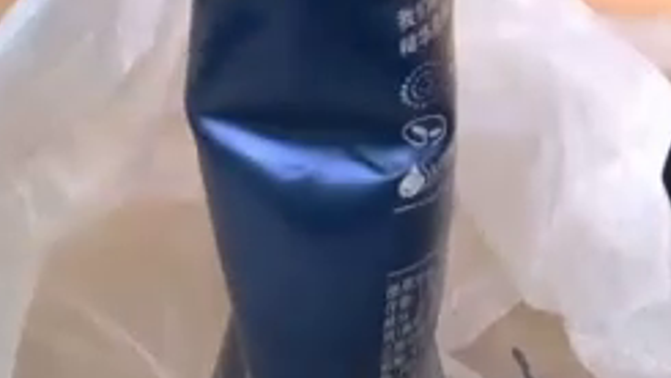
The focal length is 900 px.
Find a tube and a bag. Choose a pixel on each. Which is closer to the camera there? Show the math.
Tube: at (327, 223), depth: about 11.1 cm
Bag: at (72, 58), depth: about 18.1 cm
Compare the depths: 11.1 < 18.1
Closer to the camera: tube
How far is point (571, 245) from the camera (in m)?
0.243
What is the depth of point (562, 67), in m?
0.232
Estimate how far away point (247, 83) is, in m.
0.104
